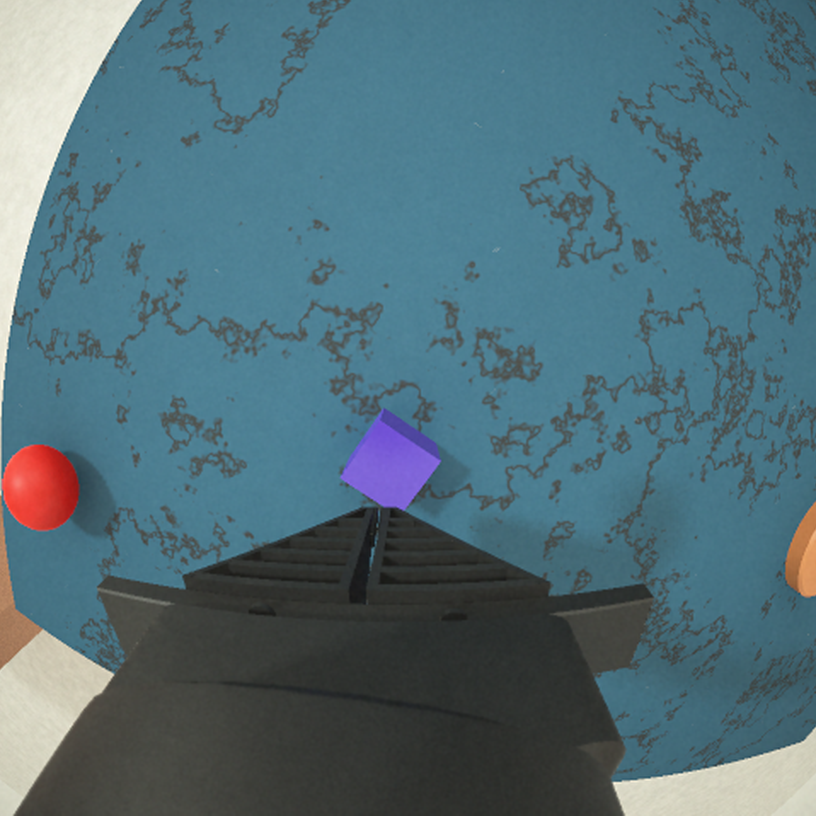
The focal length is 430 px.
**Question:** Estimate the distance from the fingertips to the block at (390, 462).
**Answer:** Roughly 5.1 centimeters

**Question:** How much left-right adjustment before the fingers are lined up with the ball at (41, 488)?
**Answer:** 19.3 centimeters to the left

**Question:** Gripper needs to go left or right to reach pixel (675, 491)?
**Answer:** Right

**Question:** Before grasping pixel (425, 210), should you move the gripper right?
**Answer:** Yes

